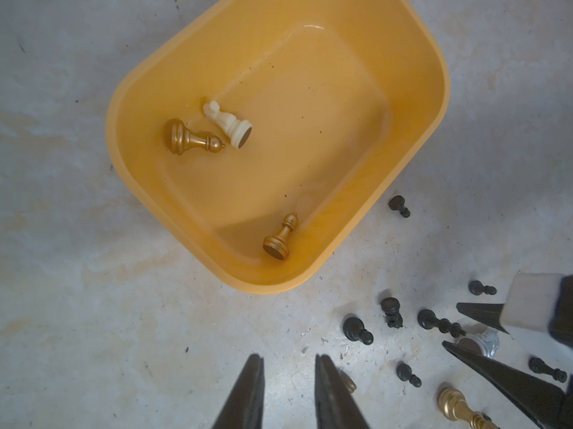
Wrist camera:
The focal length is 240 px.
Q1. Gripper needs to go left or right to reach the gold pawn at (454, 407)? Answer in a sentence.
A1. With respect to the fingers, the gold pawn at (454, 407) is located on the right.

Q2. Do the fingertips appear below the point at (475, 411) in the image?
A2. No.

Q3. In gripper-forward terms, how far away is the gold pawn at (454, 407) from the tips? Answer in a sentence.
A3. The gold pawn at (454, 407) lies ahead of the gripper tips, along the gripper axis, by 7.4 cm.

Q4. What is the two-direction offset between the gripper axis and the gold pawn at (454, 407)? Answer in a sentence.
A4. Aligning the claw with the gold pawn at (454, 407) in the gripper's frame takes 17.5 cm to the right and 17.5 cm down.

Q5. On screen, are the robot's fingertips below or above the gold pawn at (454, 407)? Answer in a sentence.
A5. In the camera image, the robot's fingertips are above the gold pawn at (454, 407).

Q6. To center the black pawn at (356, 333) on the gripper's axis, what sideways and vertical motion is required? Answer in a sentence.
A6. To center the black pawn at (356, 333) on the tool axis, the gripper moves 7.1 cm to the right and 9.8 cm down.

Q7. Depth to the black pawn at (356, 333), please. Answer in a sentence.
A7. The distance between the lens and the black pawn at (356, 333) is 22.3 cm.

